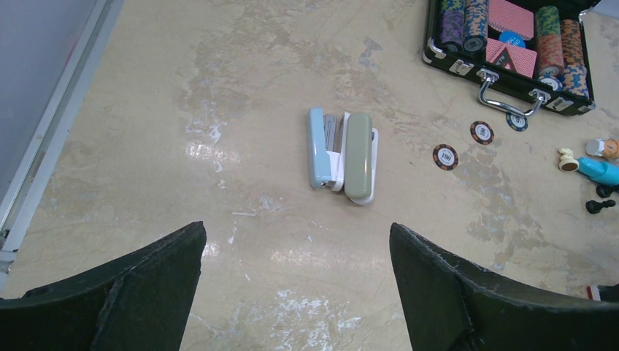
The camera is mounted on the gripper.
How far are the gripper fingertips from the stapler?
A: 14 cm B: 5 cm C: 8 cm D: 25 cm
D
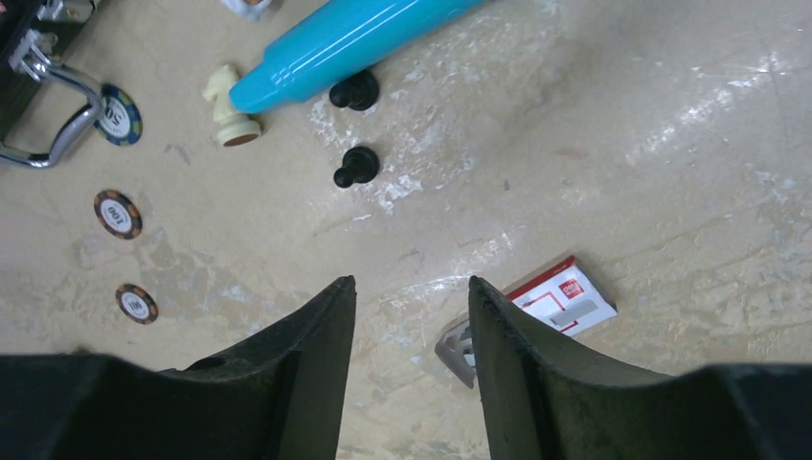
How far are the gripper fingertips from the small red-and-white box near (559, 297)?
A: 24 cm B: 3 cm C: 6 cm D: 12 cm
D
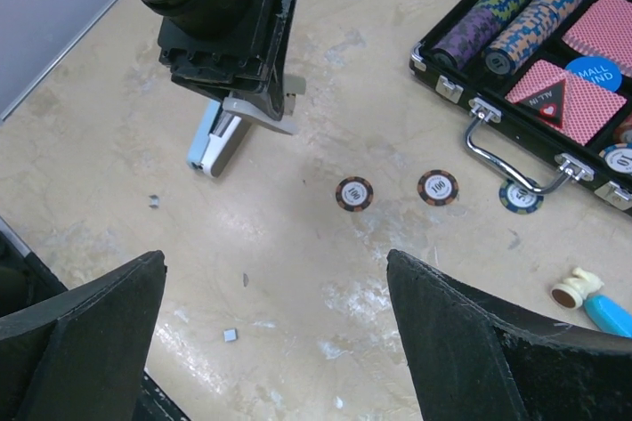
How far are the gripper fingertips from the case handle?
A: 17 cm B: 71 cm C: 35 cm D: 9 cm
C
